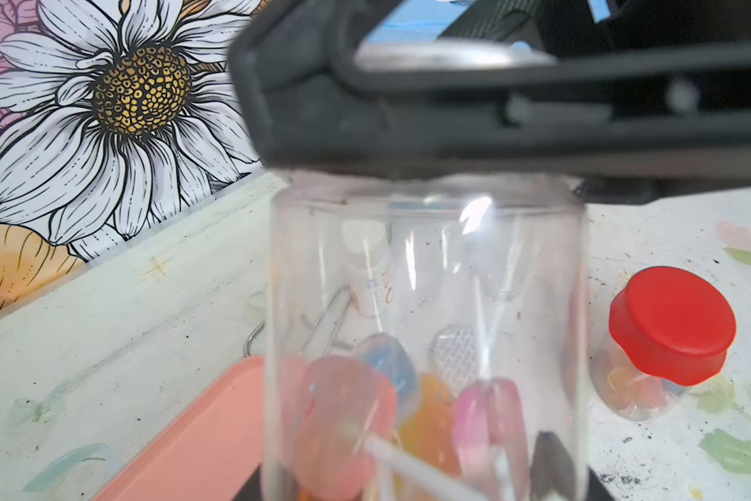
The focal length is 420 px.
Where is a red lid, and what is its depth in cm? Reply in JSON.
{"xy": [673, 324], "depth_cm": 26.0}
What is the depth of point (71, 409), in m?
0.348
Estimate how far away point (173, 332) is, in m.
0.396
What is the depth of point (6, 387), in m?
0.363
